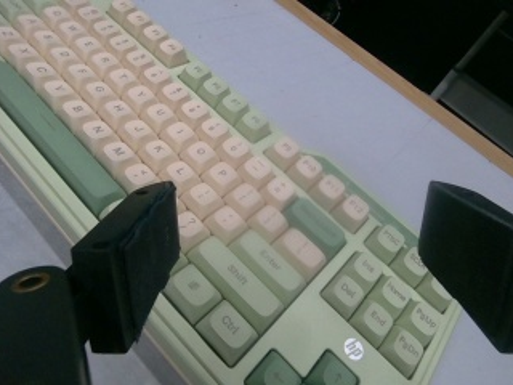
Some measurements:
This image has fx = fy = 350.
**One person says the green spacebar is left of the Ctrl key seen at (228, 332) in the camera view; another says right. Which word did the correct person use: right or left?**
left

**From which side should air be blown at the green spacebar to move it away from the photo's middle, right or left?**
right

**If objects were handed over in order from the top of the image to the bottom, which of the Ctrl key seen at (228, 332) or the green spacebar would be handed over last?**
the Ctrl key

